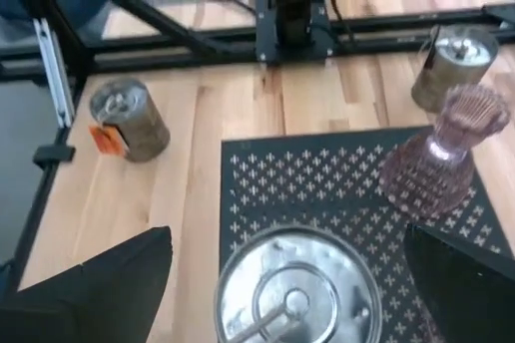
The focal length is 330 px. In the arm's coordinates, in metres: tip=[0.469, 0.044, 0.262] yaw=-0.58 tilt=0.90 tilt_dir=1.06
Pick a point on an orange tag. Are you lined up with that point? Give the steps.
Orange tag: at (109, 141)
Where the gripper would land if it went straight down: (292, 277)
Offset right in the picture ~ -0.223 m
Offset up in the picture ~ 0.215 m
Picture right, in the arm's axes = (cos(yaw), sin(yaw)) = (cos(-0.58), sin(-0.58)) = (0.836, -0.548)
Picture up, in the arm's axes = (-sin(yaw), cos(yaw)) = (0.548, 0.836)
Move = offset right * picture right + offset up * picture up = -0.223 * (0.836, -0.548) + 0.215 * (0.548, 0.836) = (-0.069, 0.302) m
Goal = tip + move = (0.469, 0.044) + (-0.069, 0.302) = (0.400, 0.346) m
Distance to move = sqrt((-0.069)**2 + 0.302**2) = 0.310 m
Lined up (within 0.02 m)? 0.310 >= 0.02, so no
